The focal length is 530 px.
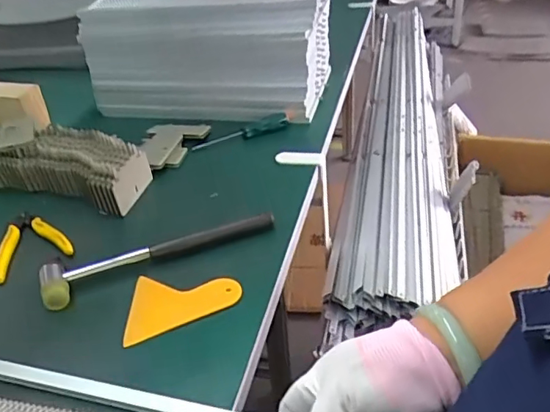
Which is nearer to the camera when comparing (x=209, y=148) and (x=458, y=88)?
(x=209, y=148)

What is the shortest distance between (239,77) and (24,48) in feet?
2.021

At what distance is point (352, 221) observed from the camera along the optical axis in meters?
0.762

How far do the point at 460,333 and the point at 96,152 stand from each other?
461 millimetres

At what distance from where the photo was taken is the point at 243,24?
691mm

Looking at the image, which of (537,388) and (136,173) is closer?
(537,388)

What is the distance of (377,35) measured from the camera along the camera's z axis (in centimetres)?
124.6

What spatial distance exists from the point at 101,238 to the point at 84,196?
8.1cm

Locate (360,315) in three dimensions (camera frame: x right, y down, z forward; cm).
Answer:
(10.7, 13.7, 66.5)

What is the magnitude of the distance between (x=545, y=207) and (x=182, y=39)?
0.751 meters

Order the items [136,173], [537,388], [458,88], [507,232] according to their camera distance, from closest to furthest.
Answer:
[537,388], [136,173], [507,232], [458,88]

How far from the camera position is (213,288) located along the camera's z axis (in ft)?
1.616

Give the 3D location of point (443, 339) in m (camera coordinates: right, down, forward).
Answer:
(0.112, 0.089, 0.354)

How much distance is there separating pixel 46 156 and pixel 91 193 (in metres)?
0.083

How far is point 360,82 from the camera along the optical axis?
109.2 cm

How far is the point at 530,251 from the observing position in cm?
37.8

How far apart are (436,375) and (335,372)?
6.4 cm

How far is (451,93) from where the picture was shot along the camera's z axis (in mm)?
1134

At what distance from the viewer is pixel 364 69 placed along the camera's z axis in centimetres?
114.9

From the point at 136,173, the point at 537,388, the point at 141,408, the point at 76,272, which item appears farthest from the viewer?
the point at 136,173

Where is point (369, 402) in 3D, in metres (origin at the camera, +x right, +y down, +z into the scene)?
(0.060, 0.125, 0.340)

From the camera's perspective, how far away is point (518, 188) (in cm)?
109.0

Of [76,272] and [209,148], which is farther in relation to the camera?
[209,148]
